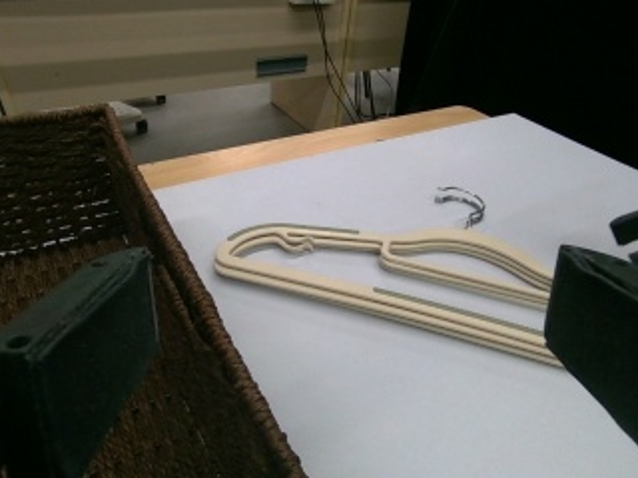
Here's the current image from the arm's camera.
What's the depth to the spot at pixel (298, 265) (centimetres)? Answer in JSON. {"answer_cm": 37.6}
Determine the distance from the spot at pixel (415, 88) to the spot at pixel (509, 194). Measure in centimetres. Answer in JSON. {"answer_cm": 119.9}
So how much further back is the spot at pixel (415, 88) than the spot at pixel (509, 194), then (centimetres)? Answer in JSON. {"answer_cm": 108.2}
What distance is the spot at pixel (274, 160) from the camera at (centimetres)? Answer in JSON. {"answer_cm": 56.1}
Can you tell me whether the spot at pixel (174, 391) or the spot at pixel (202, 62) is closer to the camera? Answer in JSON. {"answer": "spot at pixel (174, 391)"}
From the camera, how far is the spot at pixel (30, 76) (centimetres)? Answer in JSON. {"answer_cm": 120.2}
